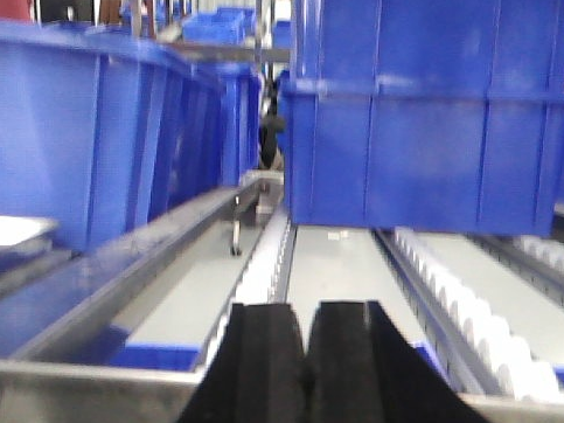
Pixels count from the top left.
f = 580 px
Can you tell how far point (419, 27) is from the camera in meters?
0.655 m
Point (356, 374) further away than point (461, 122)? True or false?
false
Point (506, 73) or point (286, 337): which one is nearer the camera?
point (286, 337)
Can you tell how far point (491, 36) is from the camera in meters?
0.654 m
